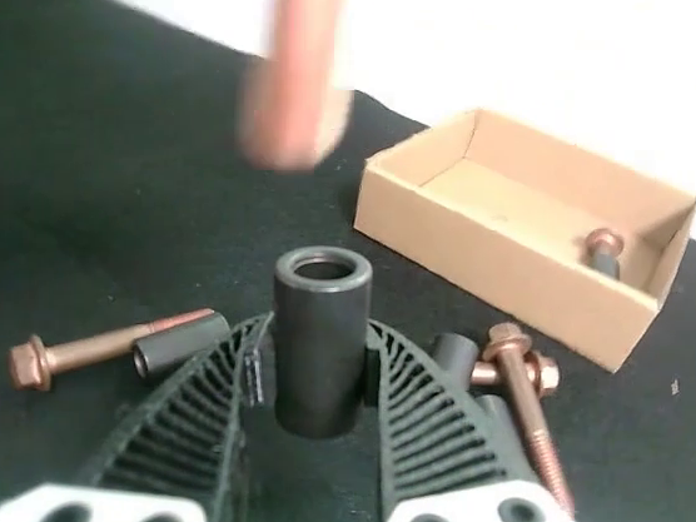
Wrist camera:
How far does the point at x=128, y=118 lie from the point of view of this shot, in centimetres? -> 39.2 centimetres
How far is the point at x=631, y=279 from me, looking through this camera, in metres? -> 0.322 metres
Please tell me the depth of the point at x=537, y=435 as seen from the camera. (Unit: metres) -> 0.205 metres
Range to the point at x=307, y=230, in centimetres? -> 31.5 centimetres
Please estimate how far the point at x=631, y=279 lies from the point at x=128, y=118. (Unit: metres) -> 0.340 metres
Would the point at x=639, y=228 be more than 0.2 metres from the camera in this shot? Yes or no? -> Yes
